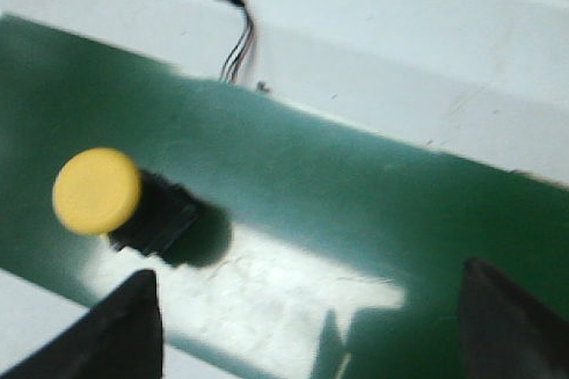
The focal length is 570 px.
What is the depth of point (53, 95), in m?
0.34
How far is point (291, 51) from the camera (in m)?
0.41
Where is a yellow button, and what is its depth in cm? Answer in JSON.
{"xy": [97, 183], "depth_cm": 23.7}
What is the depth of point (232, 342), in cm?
28.7
